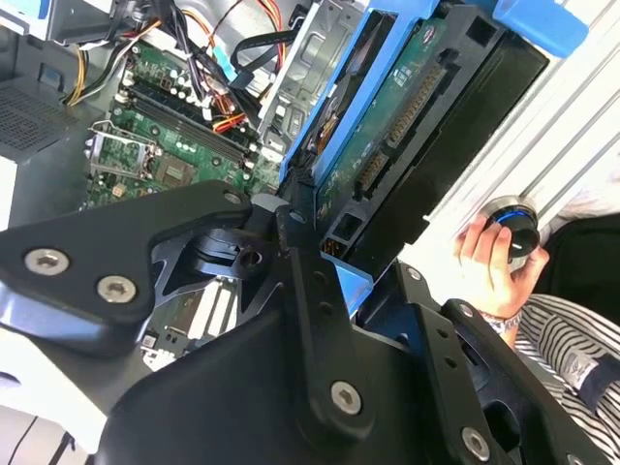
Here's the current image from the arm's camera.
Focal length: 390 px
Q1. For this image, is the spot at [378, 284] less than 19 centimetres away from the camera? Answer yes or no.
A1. Yes

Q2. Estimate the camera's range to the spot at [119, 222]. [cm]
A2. 7.9 centimetres

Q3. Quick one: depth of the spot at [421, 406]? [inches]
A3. 3.0 inches

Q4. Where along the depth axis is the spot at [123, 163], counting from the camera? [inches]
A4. 17.9 inches

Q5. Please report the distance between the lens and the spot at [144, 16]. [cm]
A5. 35.0 centimetres

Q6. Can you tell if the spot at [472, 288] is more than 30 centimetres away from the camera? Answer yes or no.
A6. Yes

